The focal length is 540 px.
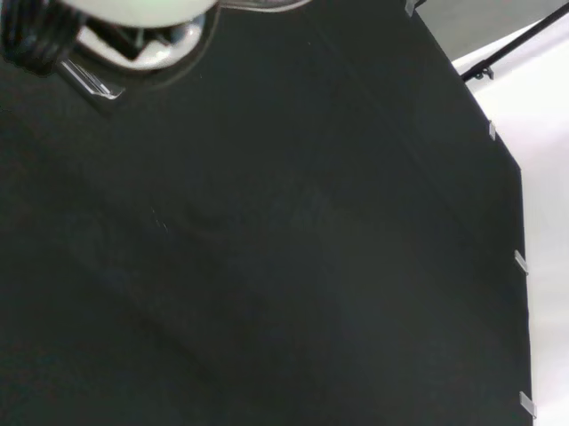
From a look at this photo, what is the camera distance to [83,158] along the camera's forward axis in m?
0.344

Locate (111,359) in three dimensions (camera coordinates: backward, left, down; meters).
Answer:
(-0.315, 0.101, 0.084)

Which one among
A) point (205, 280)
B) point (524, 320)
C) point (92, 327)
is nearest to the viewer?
point (92, 327)

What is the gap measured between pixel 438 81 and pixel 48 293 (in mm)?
735

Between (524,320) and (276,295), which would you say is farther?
(524,320)

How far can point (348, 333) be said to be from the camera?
1.601ft

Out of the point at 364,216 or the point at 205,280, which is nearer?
the point at 205,280

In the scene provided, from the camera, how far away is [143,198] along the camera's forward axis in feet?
1.207

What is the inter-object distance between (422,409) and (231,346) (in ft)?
0.823

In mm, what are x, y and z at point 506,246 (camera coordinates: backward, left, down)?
(-861, -345, 51)

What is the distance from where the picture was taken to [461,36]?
4.932 ft

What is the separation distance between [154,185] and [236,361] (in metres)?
0.136

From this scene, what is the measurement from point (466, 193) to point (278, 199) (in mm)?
434

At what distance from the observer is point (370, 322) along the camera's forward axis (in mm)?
518

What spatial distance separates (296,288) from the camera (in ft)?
1.493

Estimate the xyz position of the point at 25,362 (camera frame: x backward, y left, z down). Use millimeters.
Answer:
(-280, 134, 76)

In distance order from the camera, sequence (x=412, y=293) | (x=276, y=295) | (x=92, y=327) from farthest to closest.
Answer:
(x=412, y=293) > (x=276, y=295) > (x=92, y=327)

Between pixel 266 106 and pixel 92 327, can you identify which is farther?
pixel 266 106

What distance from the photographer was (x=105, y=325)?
0.318m

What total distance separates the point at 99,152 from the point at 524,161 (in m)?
0.881

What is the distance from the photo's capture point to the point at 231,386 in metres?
0.372

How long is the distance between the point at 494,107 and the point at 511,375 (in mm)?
646

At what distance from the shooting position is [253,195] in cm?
45.3
